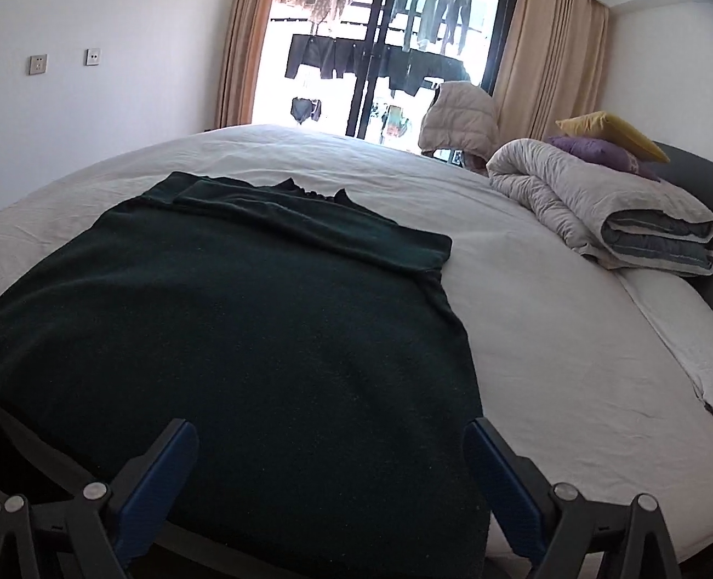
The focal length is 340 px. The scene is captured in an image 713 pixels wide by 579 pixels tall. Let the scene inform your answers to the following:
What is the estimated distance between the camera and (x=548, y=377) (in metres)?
0.30

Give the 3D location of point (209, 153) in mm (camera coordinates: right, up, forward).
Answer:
(-371, 362, 758)

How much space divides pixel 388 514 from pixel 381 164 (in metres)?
1.07

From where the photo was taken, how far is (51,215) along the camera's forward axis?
1.134 ft

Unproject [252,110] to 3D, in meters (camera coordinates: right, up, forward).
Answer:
(-0.727, 1.334, 2.126)

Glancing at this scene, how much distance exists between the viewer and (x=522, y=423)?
0.778 ft

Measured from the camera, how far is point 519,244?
2.228ft

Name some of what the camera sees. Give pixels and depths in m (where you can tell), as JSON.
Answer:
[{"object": "dark green sweater", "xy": [241, 339], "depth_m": 0.232}, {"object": "tall black-framed glass balcony door", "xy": [383, 49]}, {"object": "white bed", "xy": [575, 328], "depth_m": 0.412}]

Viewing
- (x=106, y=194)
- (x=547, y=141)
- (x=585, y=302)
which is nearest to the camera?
(x=106, y=194)

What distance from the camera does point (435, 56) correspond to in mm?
2556

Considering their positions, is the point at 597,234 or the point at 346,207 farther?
the point at 597,234

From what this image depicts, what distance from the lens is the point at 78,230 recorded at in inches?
12.79

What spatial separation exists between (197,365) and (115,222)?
0.28 m

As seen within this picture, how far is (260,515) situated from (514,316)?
366 millimetres

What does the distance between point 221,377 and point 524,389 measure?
261mm

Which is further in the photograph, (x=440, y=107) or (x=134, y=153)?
(x=440, y=107)

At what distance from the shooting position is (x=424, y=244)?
0.48m

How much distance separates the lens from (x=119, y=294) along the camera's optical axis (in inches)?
9.18
